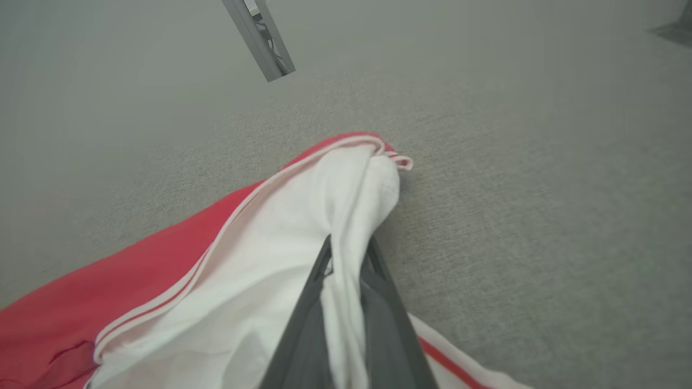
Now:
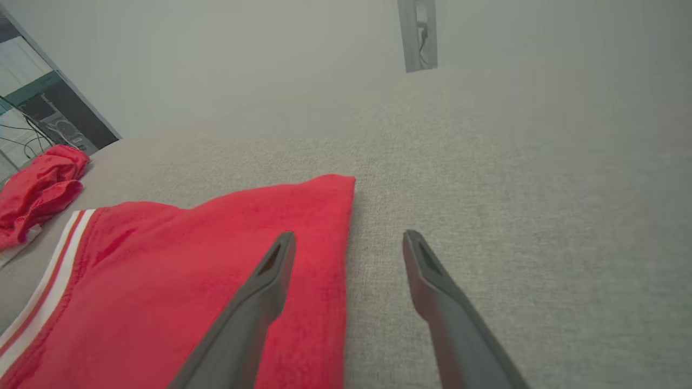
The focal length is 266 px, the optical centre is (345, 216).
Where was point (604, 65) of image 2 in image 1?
[387, 55]
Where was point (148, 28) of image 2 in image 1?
out of view
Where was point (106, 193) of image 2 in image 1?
out of view
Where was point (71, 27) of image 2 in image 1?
out of view
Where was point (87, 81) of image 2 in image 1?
out of view
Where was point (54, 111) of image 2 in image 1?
out of view
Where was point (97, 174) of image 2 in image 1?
out of view
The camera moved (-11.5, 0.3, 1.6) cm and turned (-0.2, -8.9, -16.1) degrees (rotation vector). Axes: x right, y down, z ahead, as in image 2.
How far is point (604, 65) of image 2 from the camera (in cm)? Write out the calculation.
Same point in image 1: (387, 55)
Lens distortion: too large to triangulate
Estimated depth ≈ 23.0 cm
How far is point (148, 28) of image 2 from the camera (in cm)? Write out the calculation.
Same point in image 1: out of view, so can't triangulate
Estimated depth ≈ 62.0 cm
